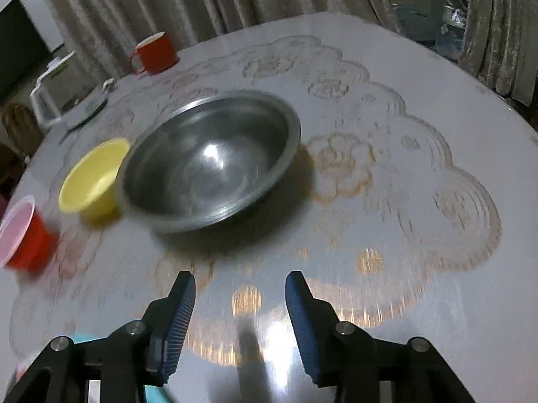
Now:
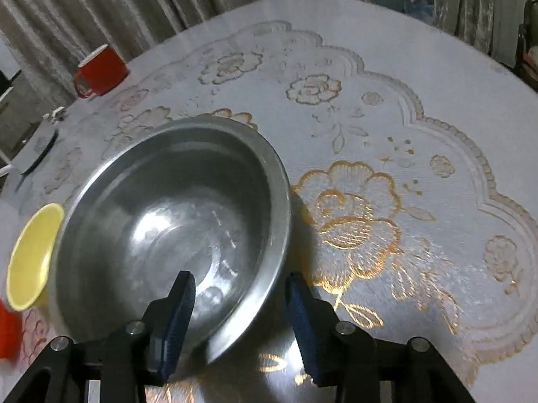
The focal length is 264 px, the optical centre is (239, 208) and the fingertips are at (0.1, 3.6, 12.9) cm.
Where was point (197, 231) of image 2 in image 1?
[234, 164]
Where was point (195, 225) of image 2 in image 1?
[233, 160]
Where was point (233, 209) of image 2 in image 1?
[262, 152]
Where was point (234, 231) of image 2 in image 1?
[260, 166]
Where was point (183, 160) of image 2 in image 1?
[232, 117]
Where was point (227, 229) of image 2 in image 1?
[256, 164]
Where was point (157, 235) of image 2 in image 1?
[204, 166]
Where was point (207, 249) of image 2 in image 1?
[239, 176]
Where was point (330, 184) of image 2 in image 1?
[329, 145]
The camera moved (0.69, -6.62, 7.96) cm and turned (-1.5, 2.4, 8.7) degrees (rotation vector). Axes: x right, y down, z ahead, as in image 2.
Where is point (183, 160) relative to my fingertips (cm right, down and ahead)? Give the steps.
Same point in image 1: (232, 117)
Lens distortion: too large to triangulate
Estimated depth ≈ 18.4 cm
Right of the camera = (x - centre x) · depth / focal length = (183 - 239) · 18.4 / 264 = -3.9 cm
Down from the camera = (y - centre y) · depth / focal length = (160 - 208) · 18.4 / 264 = -3.3 cm
From the fingertips = (right, down, depth) - fingertips = (-3.9, -3.3, 18.4) - (0.1, 3.6, 12.9) = (-4.0, -6.9, 5.5) cm
If I closed now, would that point be between the fingertips? no
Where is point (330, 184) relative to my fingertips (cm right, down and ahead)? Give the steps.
Same point in image 1: (329, 145)
Lens distortion: too large to triangulate
Estimated depth ≈ 17.2 cm
Right of the camera ≈ 6.2 cm
Down from the camera ≈ -1.6 cm
From the fingertips = (right, down, depth) - fingertips = (6.2, -1.6, 17.2) - (0.1, 3.6, 12.9) = (6.1, -5.2, 4.3) cm
If I closed now, would that point be between the fingertips? no
